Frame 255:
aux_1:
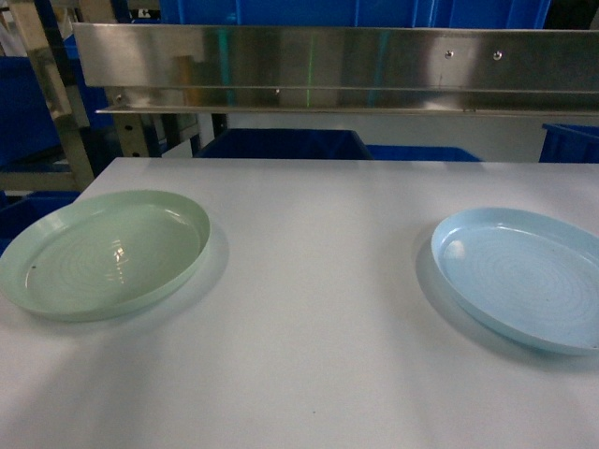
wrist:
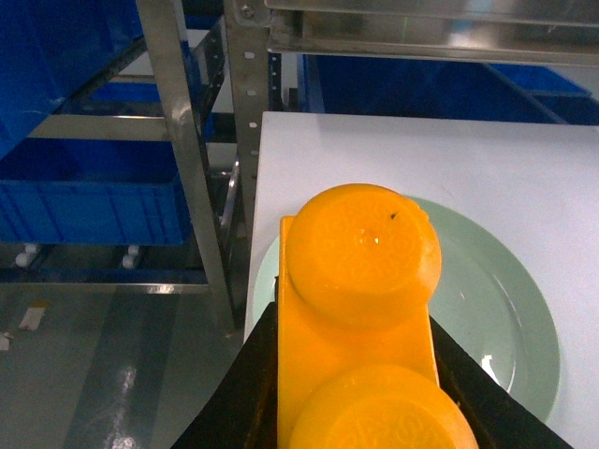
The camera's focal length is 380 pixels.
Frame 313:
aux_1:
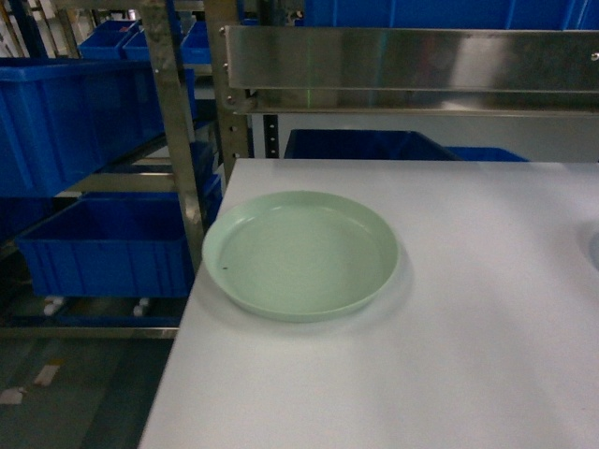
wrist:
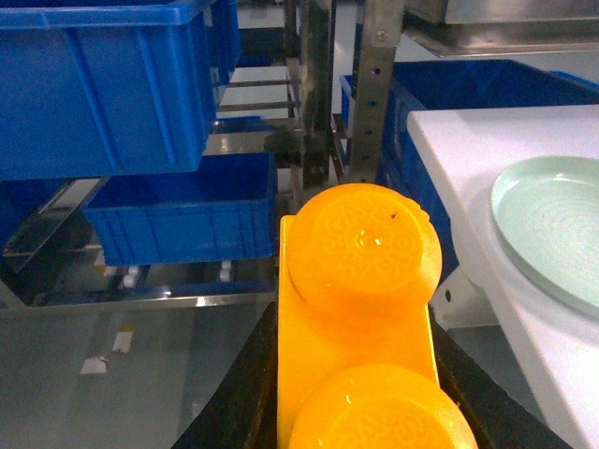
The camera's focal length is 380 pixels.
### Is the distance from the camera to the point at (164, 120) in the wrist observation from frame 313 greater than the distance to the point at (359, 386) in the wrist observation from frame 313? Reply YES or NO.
YES

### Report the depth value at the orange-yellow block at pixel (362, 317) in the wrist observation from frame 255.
6.5 centimetres

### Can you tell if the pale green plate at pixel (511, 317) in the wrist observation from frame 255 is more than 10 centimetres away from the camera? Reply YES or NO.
YES

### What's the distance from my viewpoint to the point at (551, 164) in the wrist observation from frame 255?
36.9 centimetres

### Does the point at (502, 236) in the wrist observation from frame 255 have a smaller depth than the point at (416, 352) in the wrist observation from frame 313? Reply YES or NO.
NO

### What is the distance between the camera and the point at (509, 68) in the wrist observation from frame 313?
89.9 centimetres

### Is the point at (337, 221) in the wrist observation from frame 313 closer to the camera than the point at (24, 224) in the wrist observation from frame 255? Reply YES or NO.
YES

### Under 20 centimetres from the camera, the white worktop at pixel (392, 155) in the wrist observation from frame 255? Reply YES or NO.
NO

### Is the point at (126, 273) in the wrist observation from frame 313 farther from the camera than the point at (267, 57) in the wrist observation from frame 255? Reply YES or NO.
YES

